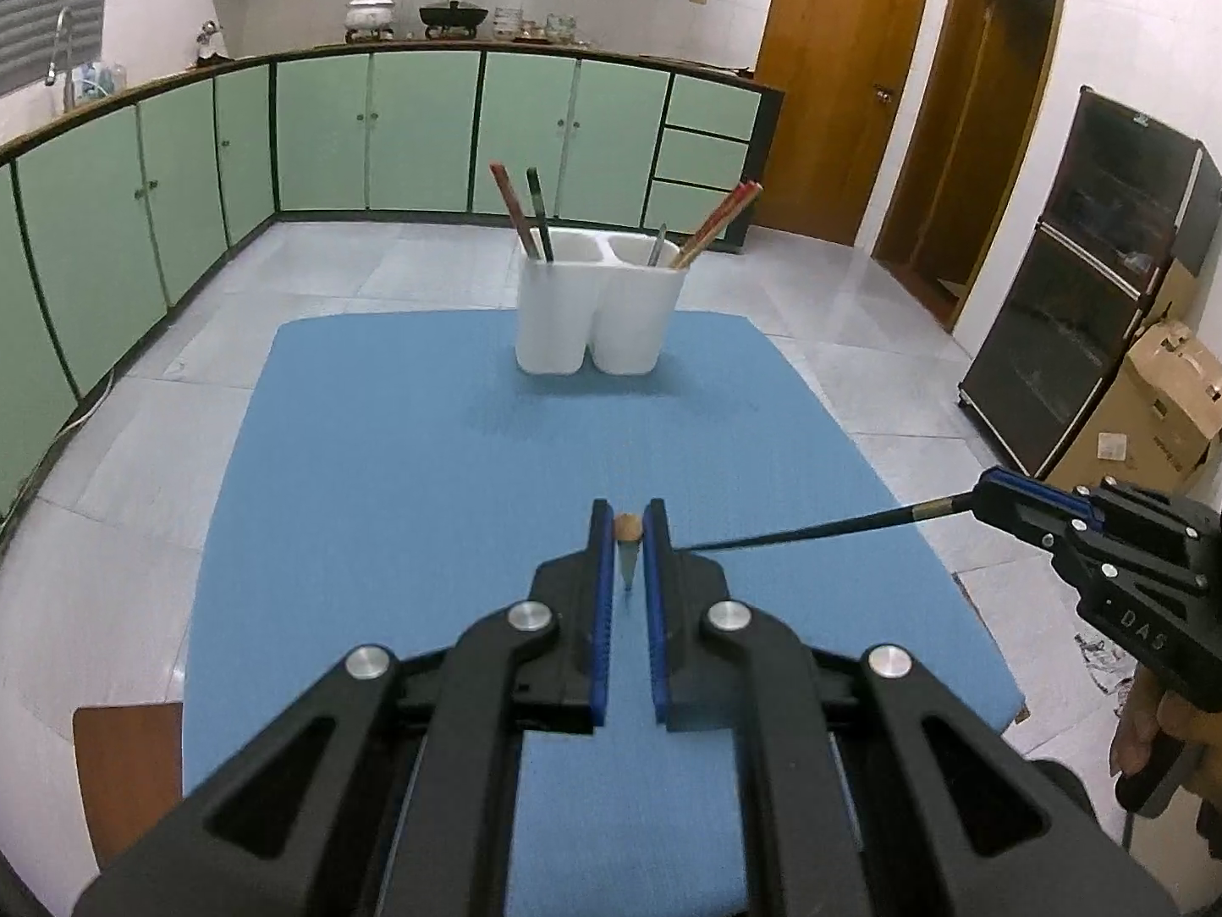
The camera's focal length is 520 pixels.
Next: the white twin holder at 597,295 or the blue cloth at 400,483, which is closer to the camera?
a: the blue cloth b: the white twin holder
a
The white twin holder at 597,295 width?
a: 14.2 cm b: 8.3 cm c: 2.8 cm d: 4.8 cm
a
